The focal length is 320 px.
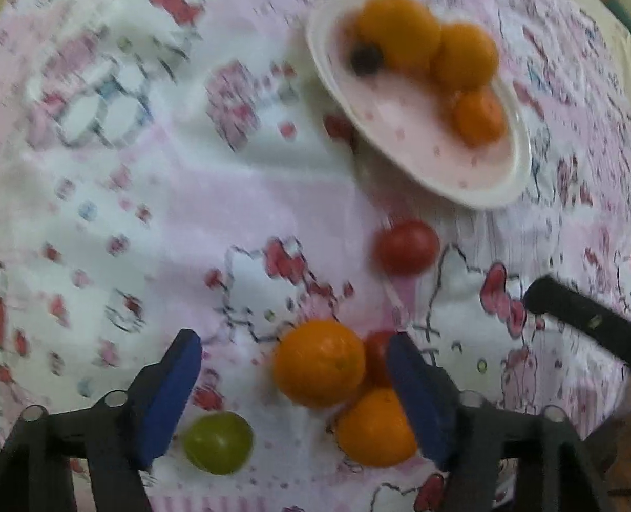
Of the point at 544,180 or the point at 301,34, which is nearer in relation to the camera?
the point at 301,34

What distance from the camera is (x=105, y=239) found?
0.118 meters

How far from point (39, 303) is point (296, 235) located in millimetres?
133

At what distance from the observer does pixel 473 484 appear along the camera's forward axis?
1.80 inches

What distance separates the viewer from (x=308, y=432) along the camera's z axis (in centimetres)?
14.4

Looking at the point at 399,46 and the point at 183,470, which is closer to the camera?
the point at 183,470

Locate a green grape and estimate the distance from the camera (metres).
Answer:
(217, 442), 0.111 metres

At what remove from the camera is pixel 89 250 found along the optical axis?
0.377 feet

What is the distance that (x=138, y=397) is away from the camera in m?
0.068

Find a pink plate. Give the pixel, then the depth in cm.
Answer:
(470, 167), 20.8 cm

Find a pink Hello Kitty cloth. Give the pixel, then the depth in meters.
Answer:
(138,181), 0.129 meters

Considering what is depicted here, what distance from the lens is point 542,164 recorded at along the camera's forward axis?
230mm

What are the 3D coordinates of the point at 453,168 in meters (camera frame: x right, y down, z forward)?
(0.098, -0.062, 0.202)

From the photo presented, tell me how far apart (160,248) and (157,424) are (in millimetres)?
83

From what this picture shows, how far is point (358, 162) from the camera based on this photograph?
17.3cm

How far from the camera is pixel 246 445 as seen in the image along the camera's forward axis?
11.9cm

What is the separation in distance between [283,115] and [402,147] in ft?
0.263

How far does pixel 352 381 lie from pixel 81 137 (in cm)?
17.6

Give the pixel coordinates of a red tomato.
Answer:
(376,356)

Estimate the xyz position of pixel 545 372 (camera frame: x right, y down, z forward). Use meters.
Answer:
(0.185, 0.092, 0.190)

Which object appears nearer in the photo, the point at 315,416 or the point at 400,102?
the point at 315,416
